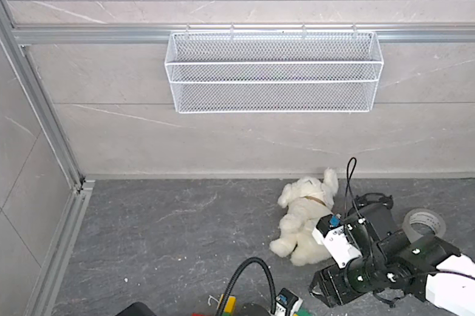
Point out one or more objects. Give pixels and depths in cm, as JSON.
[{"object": "white plush dog toy", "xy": [304, 198], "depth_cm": 107.2}]
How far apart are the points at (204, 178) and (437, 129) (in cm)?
63.8
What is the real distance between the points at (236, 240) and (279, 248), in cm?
12.4
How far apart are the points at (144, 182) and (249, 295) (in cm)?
46.3
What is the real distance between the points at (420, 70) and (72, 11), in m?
0.77
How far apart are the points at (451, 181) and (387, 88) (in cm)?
35.9
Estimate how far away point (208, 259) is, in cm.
106.5
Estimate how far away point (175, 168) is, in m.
1.26
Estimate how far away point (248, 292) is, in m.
1.01
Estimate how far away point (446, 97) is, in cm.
107.8
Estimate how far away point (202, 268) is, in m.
1.05
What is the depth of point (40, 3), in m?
0.90
